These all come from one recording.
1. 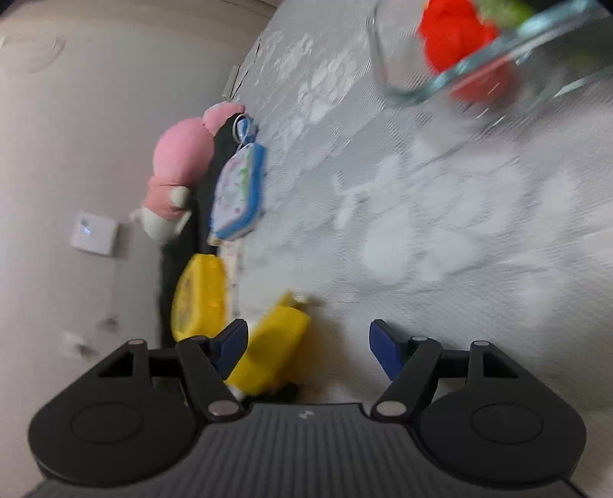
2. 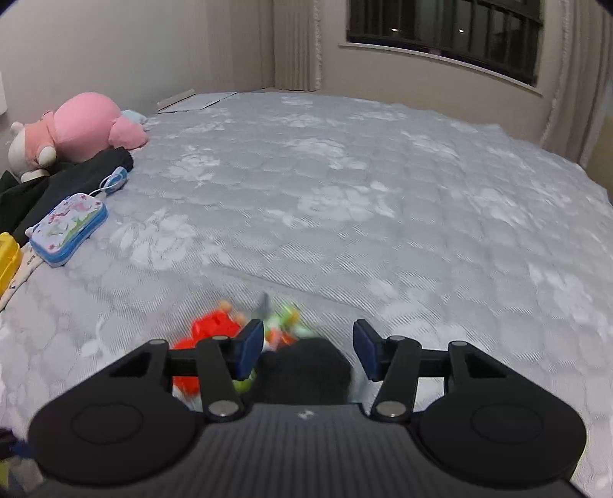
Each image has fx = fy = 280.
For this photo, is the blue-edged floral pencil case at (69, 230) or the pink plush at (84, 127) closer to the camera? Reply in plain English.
The blue-edged floral pencil case sits closer.
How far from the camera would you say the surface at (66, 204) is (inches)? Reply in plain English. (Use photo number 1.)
Maybe 28.9 inches.
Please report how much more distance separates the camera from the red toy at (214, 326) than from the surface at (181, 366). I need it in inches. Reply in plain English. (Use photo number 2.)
It's 5.6 inches farther away.
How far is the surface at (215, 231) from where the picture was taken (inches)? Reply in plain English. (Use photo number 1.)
17.4 inches.
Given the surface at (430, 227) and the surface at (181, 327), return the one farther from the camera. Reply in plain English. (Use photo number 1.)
My answer is the surface at (181, 327).
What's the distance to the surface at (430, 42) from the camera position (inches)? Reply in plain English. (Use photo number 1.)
Somewhere near 4.4 inches.
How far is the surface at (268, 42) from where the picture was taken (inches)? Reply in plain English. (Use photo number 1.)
It's 30.4 inches away.
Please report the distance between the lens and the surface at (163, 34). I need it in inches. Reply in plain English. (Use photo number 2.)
Estimated at 34.0 inches.
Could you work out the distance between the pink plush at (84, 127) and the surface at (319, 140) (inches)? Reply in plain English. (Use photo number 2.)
About 25.8 inches, straight-line.
